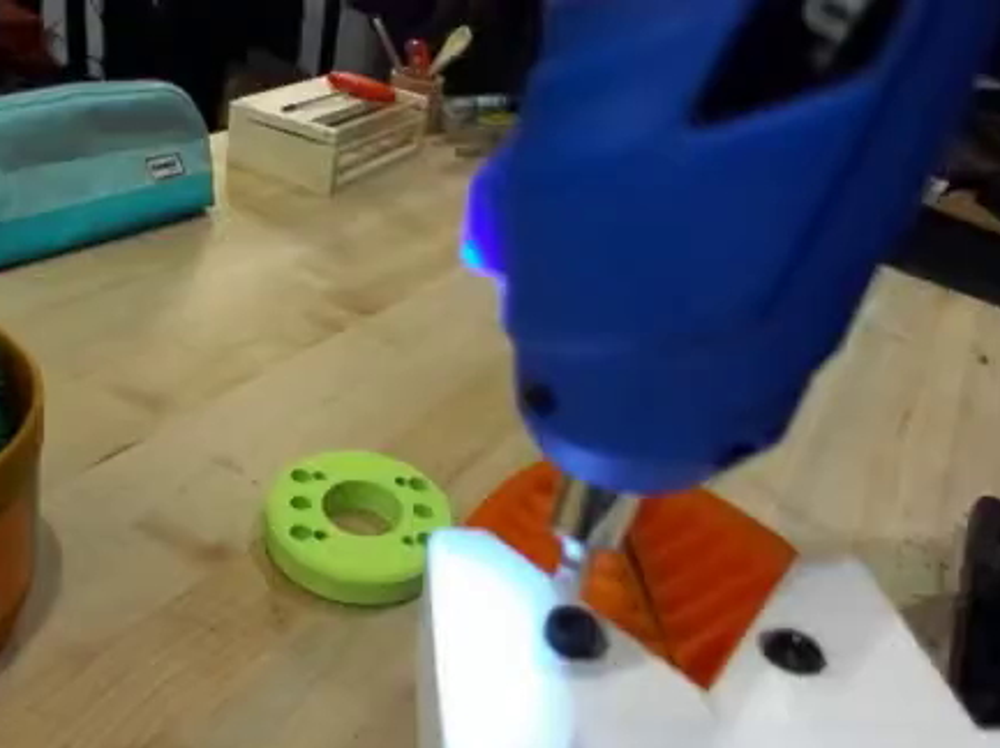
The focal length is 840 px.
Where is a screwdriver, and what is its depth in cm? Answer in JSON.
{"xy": [696, 211], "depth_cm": 8.4}
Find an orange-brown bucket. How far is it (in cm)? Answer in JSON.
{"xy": [5, 465], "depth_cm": 25.7}
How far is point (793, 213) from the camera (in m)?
0.083
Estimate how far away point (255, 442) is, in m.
0.430
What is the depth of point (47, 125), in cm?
50.8
